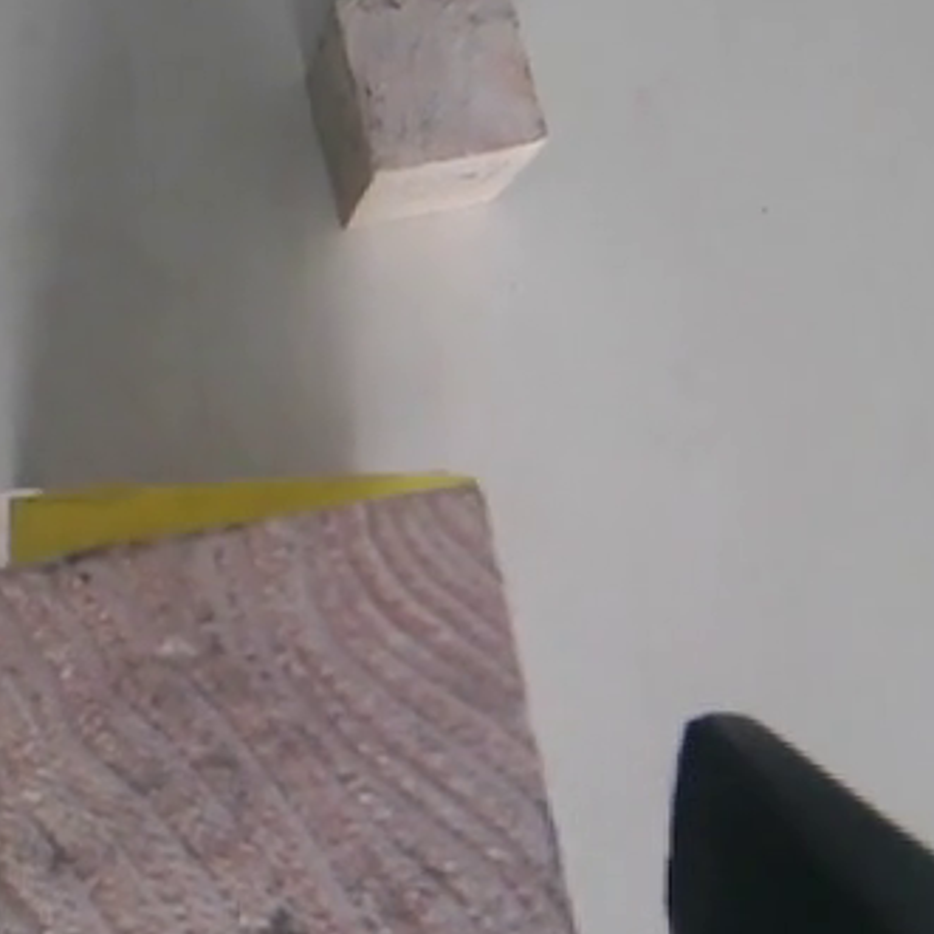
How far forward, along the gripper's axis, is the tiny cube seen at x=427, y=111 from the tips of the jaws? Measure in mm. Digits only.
198
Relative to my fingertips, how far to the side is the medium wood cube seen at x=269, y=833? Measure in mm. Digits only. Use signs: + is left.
5
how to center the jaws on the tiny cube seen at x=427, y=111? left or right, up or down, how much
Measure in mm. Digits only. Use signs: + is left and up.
(-26, 36)
